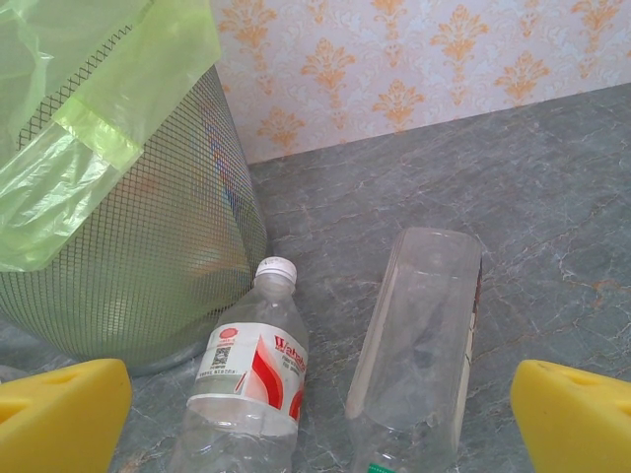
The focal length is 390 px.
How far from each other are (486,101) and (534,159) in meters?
0.11

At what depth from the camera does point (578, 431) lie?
7.1 centimetres

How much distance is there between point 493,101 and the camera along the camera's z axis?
0.46 metres

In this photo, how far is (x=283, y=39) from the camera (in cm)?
40.1

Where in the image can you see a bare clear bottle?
(419,326)

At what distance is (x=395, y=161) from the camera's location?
435mm

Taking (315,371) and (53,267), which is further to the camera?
(315,371)

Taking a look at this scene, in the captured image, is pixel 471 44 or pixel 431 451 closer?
pixel 431 451

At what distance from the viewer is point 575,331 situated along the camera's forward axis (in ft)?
0.86

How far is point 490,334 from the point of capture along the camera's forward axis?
10.77 inches

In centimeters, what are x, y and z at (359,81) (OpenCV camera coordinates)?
(4.5, -17.2, 43.5)

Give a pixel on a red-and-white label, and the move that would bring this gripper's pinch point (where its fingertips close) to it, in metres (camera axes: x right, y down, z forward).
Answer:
(251, 374), offset (-0.039, 0.047, 0.128)

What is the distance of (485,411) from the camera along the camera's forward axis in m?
0.24

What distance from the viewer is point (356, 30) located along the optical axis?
39.8cm

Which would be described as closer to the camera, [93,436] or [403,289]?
[93,436]

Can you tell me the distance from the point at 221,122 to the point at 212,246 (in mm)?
87

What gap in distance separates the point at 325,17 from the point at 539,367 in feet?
1.29

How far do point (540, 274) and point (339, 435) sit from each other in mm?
193

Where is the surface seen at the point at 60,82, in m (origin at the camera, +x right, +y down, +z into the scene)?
(-0.098, -0.057, 0.144)
